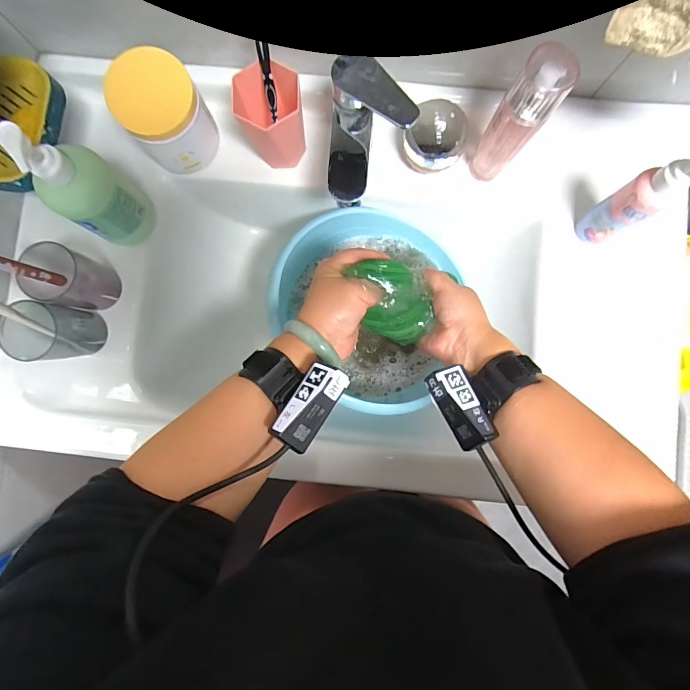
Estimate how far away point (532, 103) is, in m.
0.376
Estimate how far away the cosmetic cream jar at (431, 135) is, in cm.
45.4
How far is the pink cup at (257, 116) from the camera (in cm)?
44.0
